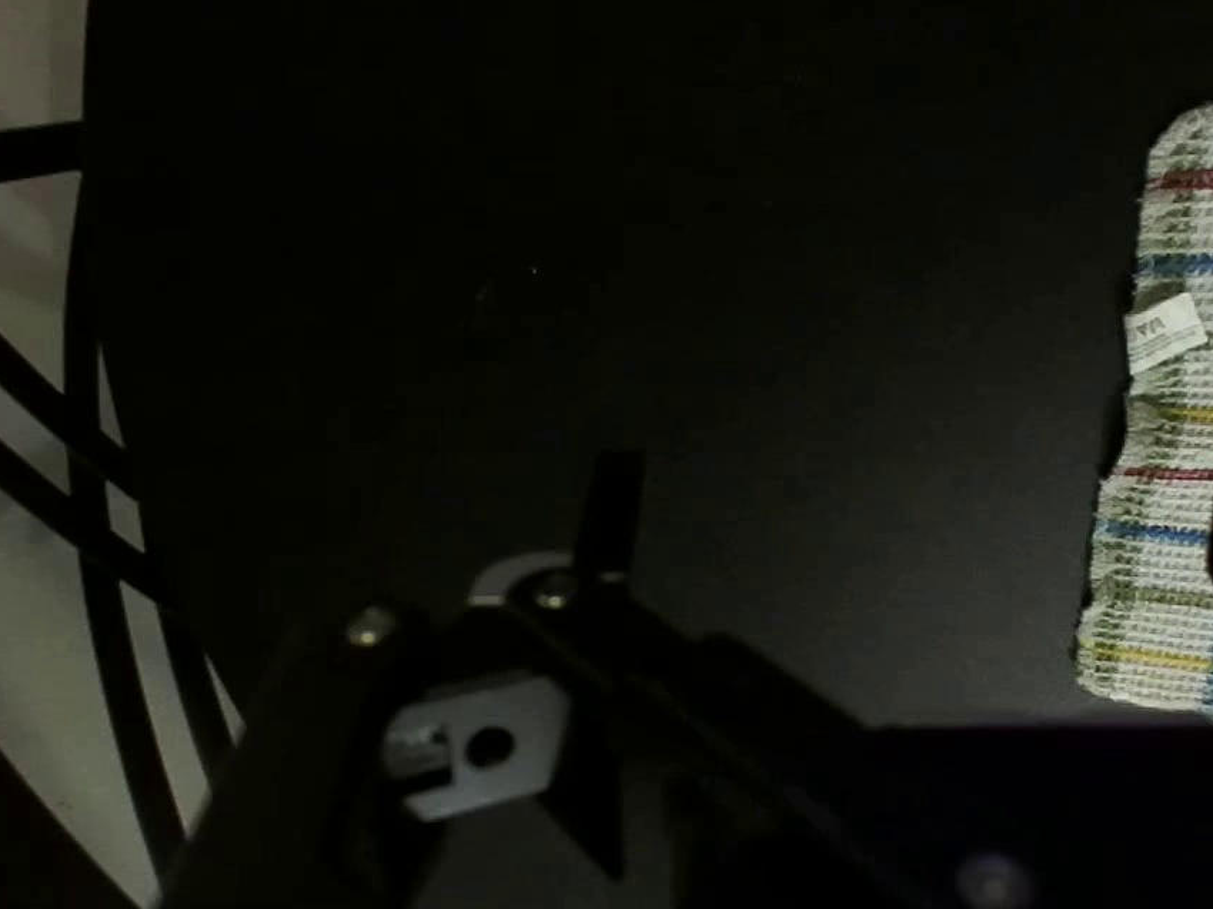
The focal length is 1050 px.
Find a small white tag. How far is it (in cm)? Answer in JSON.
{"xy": [1166, 333], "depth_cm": 37.9}
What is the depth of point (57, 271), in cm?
62.9
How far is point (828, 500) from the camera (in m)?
0.447
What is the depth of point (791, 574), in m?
0.465
